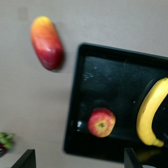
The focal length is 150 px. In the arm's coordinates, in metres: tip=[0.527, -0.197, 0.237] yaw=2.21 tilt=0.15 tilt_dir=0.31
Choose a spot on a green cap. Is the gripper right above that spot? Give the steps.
Green cap: pixel (4, 140)
Going straight down, the gripper lands at: (90, 97)
Gap right in the image: about -0.238 m
Gap up in the image: about -0.111 m
Image right, in the arm's axes = (cos(yaw), sin(yaw)) = (cos(2.21), sin(2.21)) = (-0.597, 0.803)
Image up, in the arm's axes = (-sin(yaw), cos(yaw)) = (-0.803, -0.597)
Move = gap right * image right + gap up * image up = -0.238 * (-0.597, 0.803) + (-0.111) * (-0.803, -0.597) = (0.231, -0.125) m
Target = tip + move = (0.527, -0.197) + (0.231, -0.125) = (0.758, -0.322) m
Distance to move = sqrt(0.231^2 + (-0.125)^2) = 0.263 m
Lined up (within 0.02 m)? 0.263 >= 0.02, so no
